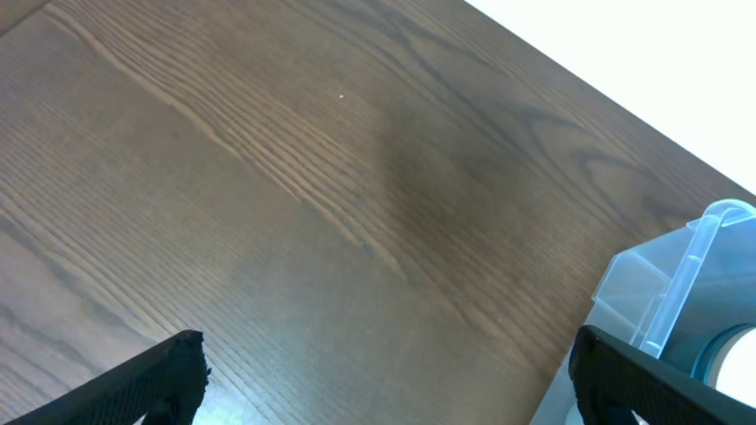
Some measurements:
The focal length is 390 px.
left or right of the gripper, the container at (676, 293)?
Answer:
For the container at (676, 293), it's right.
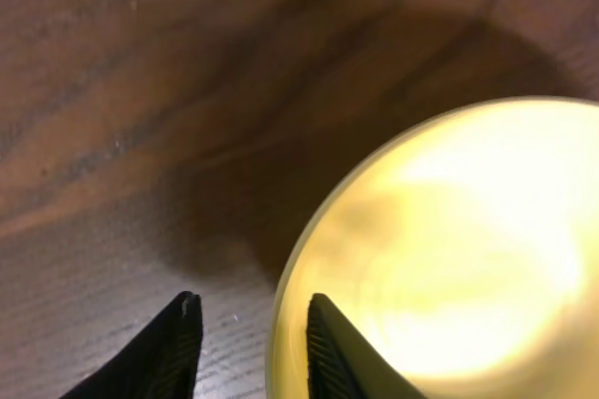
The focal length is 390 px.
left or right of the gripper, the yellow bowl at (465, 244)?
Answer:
For the yellow bowl at (465, 244), it's right.
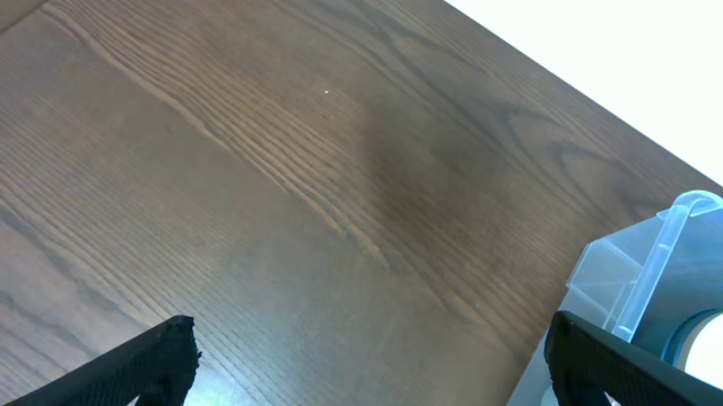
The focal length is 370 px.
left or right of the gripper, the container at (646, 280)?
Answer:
For the container at (646, 280), it's right.
